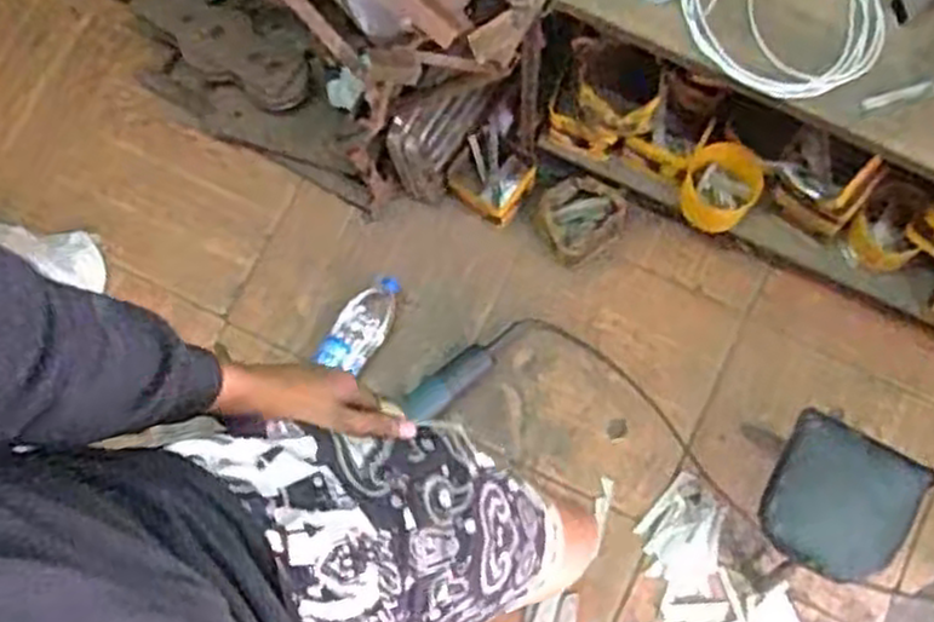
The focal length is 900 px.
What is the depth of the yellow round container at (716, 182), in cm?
144.4
